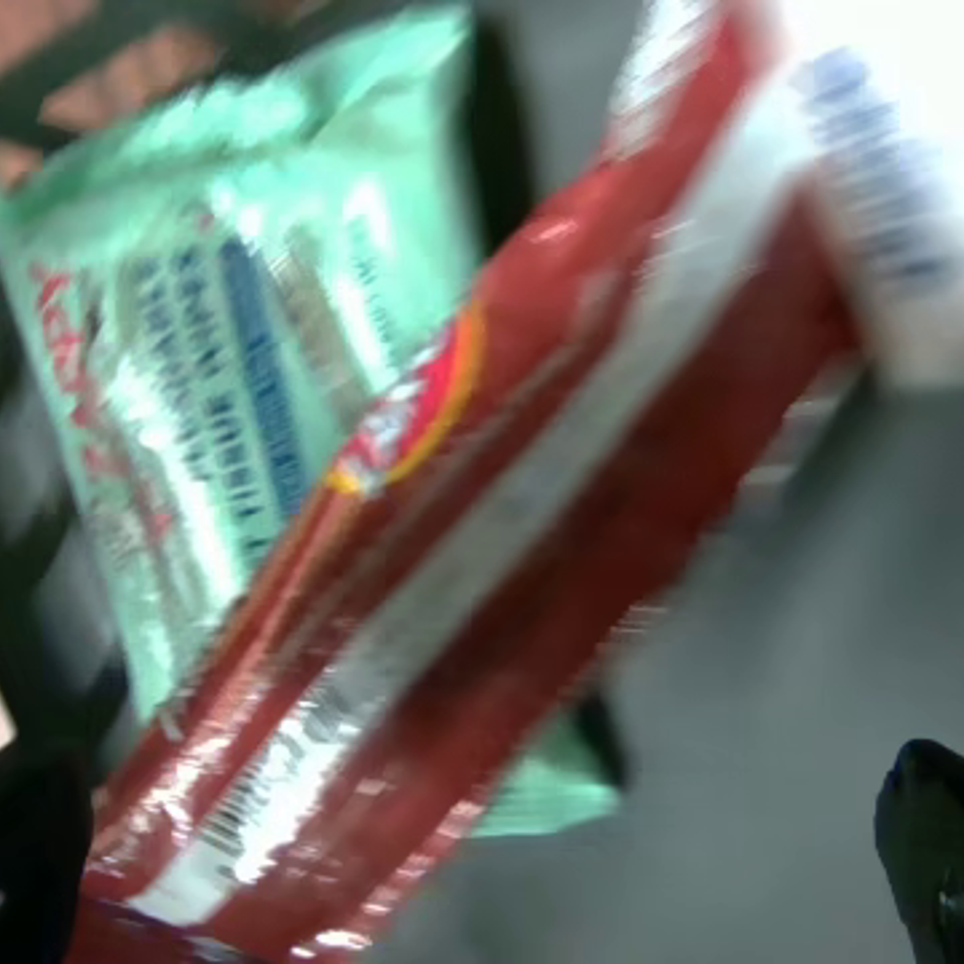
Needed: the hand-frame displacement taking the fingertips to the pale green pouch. Left: 33 mm, up: 49 mm, forward: 52 mm.
